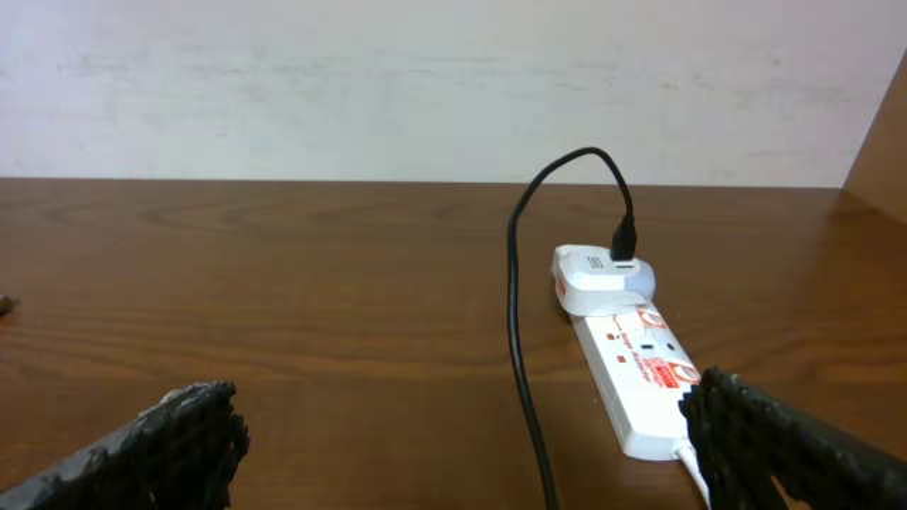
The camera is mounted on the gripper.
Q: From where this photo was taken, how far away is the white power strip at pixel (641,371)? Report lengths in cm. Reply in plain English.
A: Maybe 29.6 cm.
